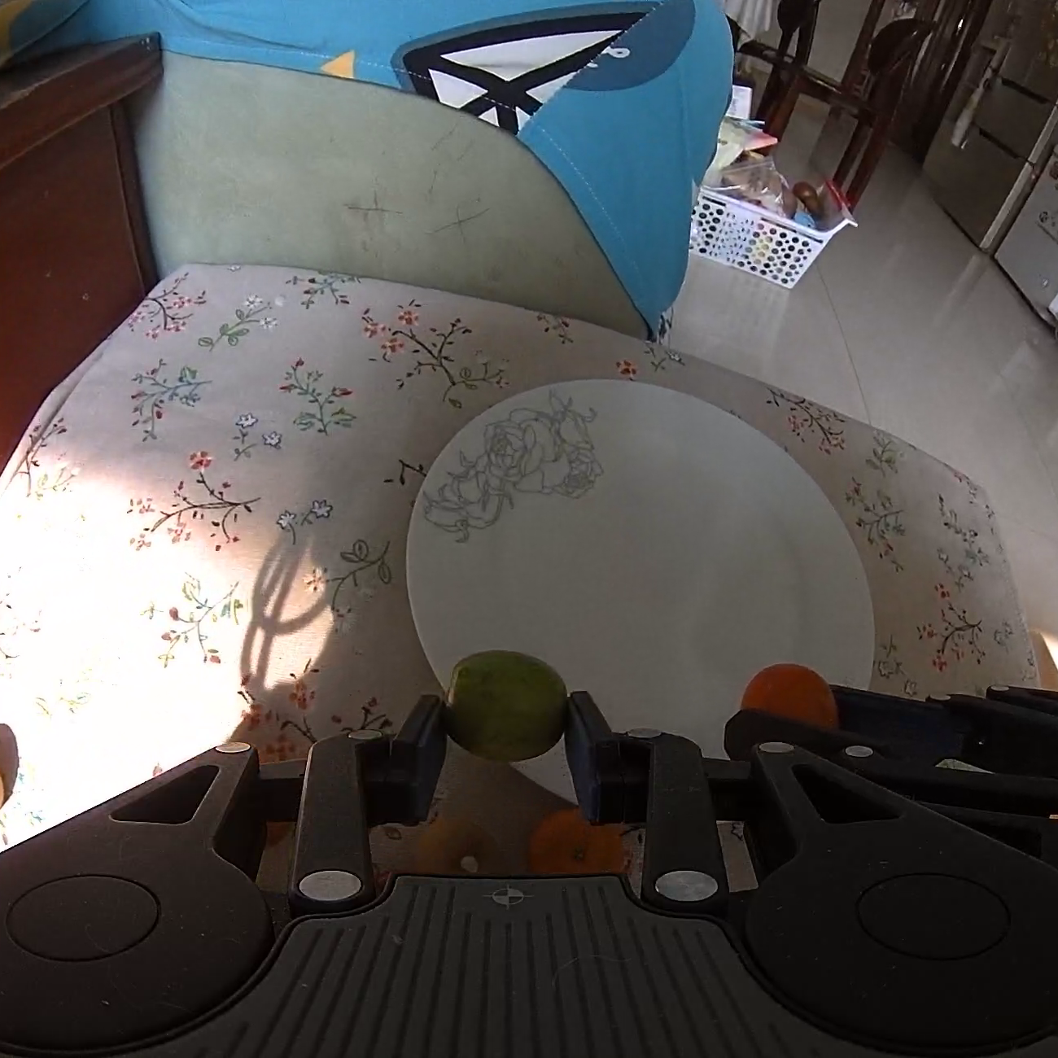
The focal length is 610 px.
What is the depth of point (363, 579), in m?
0.231
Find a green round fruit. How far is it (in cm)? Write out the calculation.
Position in the image: (506, 703)
Edge pixels: (500, 760), (512, 652)
Span in pixels = √((512 - 500)² + (760 - 652)²) = 109 px
Physical span ≈ 2.6 cm
Depth = focal length · physical span / span in pixels = 610 · 2.6 / 109 = 14.6 cm
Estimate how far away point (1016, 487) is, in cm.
96.9
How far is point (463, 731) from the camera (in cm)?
14.0
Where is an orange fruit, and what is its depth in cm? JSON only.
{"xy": [791, 692], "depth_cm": 16.7}
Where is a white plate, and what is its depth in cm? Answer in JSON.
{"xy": [623, 534], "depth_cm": 25.8}
